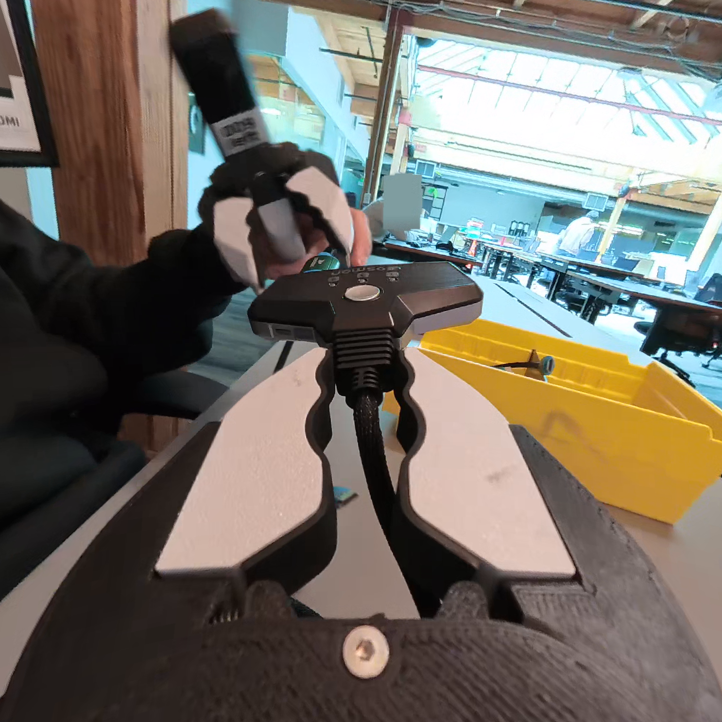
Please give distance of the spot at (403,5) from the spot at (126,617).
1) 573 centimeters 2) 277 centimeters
1
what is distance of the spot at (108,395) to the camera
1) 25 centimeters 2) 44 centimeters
2
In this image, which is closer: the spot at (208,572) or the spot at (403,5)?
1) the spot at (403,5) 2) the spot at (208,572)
2
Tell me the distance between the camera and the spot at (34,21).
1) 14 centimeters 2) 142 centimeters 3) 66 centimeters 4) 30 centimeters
3
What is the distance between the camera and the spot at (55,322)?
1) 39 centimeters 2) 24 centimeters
1
